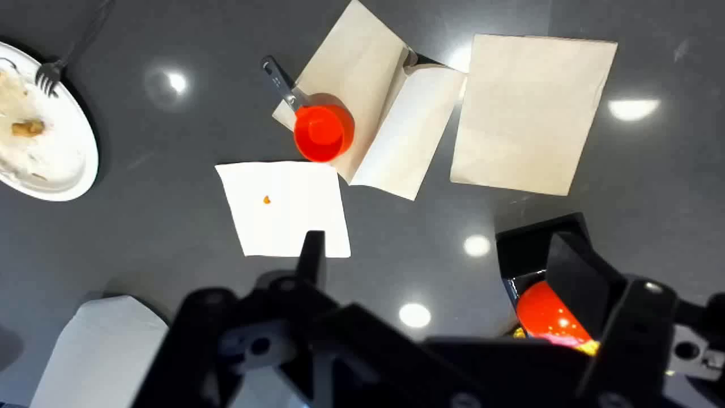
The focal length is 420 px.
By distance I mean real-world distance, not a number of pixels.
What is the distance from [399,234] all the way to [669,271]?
322mm

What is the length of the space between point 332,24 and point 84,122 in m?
0.358

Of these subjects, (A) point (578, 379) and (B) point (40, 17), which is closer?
(A) point (578, 379)

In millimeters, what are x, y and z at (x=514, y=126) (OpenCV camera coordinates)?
(161, -85, 447)

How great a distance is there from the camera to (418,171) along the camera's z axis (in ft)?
1.627

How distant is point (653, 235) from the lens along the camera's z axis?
1.555 feet

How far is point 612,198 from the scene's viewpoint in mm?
463

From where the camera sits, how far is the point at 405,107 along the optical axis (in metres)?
0.457

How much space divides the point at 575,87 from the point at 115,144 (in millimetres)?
571

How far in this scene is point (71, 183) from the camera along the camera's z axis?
23.82 inches

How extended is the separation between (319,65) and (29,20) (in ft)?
1.180

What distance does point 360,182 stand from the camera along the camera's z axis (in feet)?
1.662

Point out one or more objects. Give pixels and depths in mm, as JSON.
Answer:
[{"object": "plate", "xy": [62, 153], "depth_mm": 584}]

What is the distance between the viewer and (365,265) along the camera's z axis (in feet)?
1.921

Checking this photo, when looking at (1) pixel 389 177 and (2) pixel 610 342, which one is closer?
(2) pixel 610 342

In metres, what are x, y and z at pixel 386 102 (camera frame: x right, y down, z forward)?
(0.024, -0.115, 0.460)

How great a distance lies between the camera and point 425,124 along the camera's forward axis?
1.524 feet

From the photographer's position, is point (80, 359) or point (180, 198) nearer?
point (180, 198)
